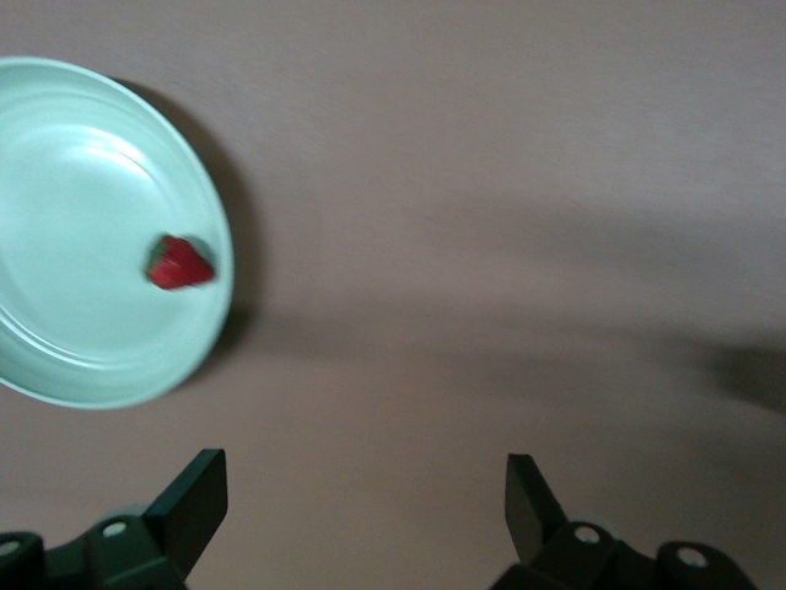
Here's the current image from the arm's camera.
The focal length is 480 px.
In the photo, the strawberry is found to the left of the gripper.
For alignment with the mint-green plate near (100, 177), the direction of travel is left.
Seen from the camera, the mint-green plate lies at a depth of 27.4cm.
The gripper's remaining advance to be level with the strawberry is 10.4cm.
